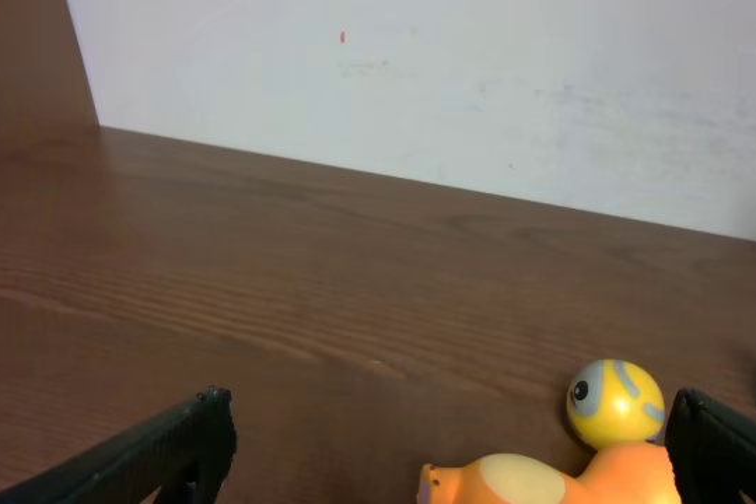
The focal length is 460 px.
<question>Should a hand pushing the orange toy toward the gripper rest on its left side, camera's view? Return JSON.</question>
<answer>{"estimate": "no"}</answer>
<question>To get the orange toy more centred, should the arm rotate the camera a bit left? Return JSON.</question>
<answer>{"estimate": "no"}</answer>
<question>Which direction in the camera image, right or left, would you advise sending the gripper so it ends up farther from the ball? Return JSON.</question>
<answer>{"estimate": "left"}</answer>
